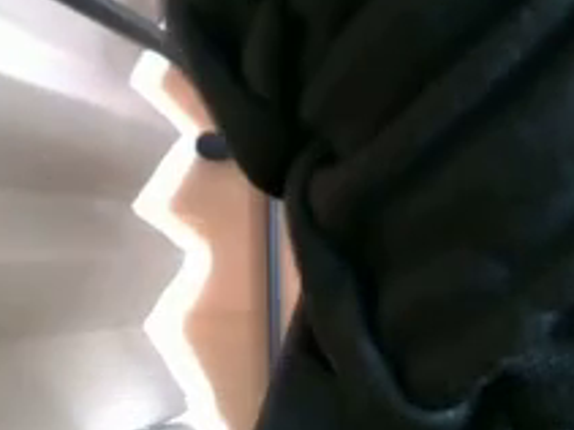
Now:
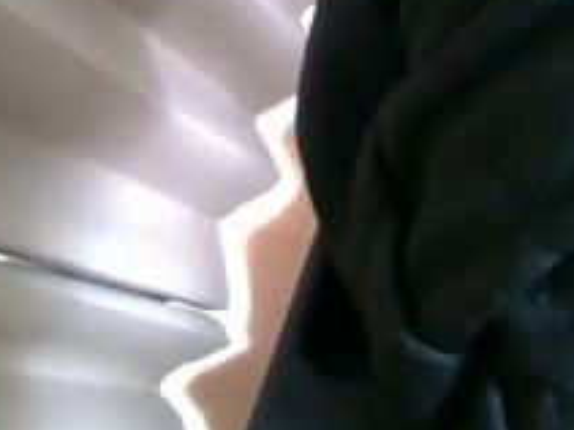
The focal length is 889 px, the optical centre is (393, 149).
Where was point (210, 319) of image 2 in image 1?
[179, 427]
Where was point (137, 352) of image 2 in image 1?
out of view
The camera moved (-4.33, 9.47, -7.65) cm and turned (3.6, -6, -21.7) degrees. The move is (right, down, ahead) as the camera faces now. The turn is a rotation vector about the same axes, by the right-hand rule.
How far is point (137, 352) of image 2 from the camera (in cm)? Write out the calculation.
Same point in image 1: out of view, so can't triangulate
Estimated depth ≈ 119.3 cm
